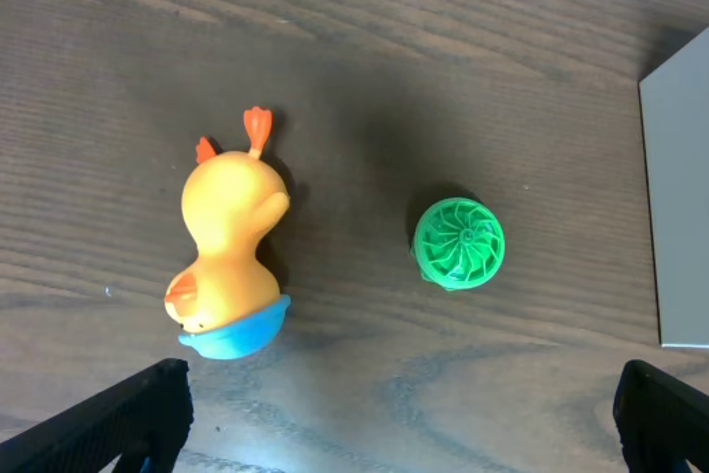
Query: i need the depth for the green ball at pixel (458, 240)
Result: 243 mm
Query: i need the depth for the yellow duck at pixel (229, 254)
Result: 215 mm
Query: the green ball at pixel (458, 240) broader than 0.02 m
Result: yes
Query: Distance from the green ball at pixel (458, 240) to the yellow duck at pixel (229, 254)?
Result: 118 mm
